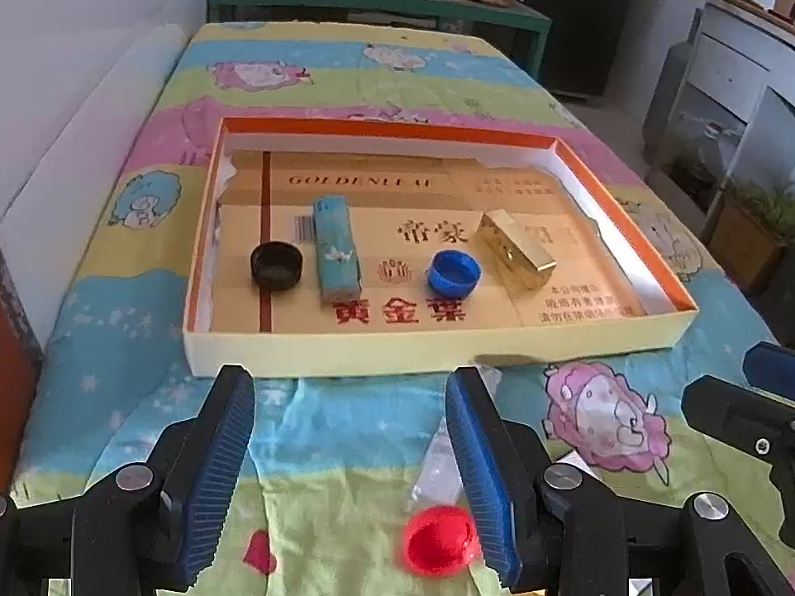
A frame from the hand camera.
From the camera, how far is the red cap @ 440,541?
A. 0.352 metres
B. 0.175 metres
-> B. 0.175 metres
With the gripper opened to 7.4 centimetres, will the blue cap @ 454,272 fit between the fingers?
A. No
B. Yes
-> B. Yes
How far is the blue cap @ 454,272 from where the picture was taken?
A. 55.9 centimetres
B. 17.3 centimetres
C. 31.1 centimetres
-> C. 31.1 centimetres
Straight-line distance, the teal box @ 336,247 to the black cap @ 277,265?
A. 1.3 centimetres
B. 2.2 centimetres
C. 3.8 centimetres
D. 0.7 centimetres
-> C. 3.8 centimetres
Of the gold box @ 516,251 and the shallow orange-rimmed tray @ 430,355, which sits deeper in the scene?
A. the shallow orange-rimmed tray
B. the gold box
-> B. the gold box
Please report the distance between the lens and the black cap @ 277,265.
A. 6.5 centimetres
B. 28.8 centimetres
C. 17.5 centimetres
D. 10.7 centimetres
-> B. 28.8 centimetres
